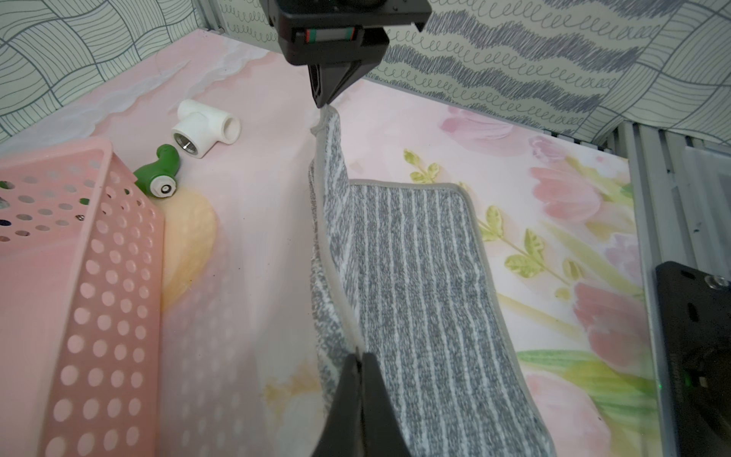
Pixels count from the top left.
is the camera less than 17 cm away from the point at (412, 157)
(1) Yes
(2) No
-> 2
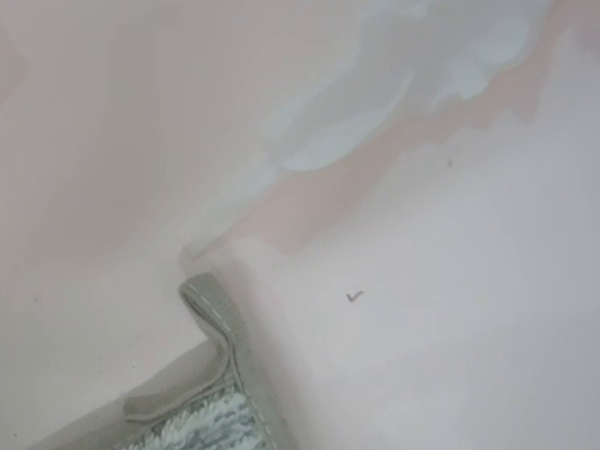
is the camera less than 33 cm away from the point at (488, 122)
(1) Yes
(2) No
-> 1
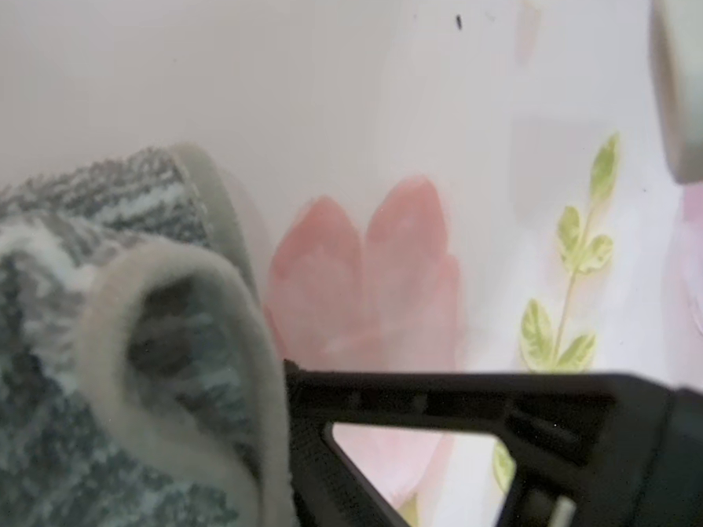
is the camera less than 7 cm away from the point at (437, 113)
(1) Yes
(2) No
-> 2
